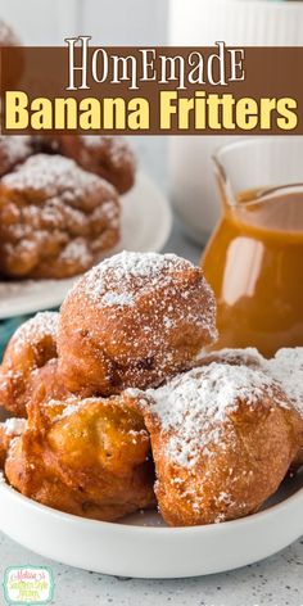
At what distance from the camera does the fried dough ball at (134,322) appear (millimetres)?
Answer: roughly 512 mm
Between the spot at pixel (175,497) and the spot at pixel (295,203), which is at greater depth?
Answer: the spot at pixel (295,203)
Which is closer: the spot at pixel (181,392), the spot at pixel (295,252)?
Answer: the spot at pixel (181,392)
